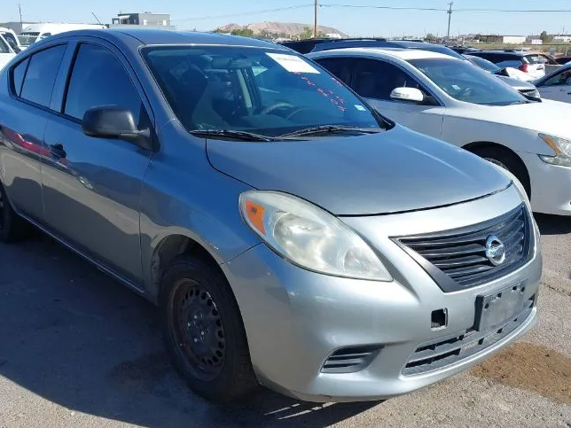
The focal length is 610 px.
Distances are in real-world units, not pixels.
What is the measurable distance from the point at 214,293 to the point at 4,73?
10.9 feet

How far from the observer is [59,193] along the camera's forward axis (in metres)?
3.86

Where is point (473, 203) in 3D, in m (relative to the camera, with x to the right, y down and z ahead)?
(0.84, -0.05, 2.77)

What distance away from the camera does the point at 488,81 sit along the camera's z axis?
6.95 m

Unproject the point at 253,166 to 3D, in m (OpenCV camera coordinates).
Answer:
(-0.15, -0.22, 2.78)

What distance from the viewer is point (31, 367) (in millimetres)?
3253

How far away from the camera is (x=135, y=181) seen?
3137 mm

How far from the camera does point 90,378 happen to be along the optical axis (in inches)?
125

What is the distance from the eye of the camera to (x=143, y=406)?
2.93m

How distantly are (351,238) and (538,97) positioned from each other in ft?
18.1

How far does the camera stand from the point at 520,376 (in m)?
3.31

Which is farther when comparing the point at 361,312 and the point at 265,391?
the point at 265,391

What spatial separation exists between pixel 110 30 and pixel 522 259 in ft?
9.01

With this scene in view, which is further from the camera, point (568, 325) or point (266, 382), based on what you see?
point (568, 325)

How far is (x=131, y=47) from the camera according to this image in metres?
3.51

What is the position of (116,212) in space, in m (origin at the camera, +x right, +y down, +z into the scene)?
(-0.92, -0.01, 3.31)

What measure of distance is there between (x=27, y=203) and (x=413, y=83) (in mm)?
4141

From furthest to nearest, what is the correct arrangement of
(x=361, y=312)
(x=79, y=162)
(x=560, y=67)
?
(x=560, y=67)
(x=79, y=162)
(x=361, y=312)

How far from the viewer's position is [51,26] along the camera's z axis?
22992mm

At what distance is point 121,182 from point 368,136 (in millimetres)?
1369

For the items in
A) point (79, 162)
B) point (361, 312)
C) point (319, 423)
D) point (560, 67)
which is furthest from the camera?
point (560, 67)

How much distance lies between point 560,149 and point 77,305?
426cm
